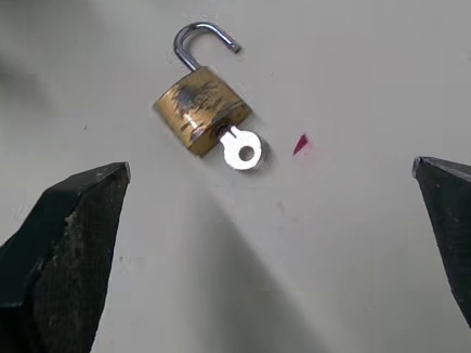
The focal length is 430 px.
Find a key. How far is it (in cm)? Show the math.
Pixel: (241, 149)
Edge pixels: (221, 143), (262, 157)
Size in pixels = √((262 - 221)² + (157 - 143)²) = 43 px
Real size ≈ 1.5 cm
Distance = focal length × real size / size in pixels = 430 × 1.5 / 43 = 15.0 cm
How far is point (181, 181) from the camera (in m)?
0.143
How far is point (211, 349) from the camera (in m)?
0.118
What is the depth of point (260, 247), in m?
0.126
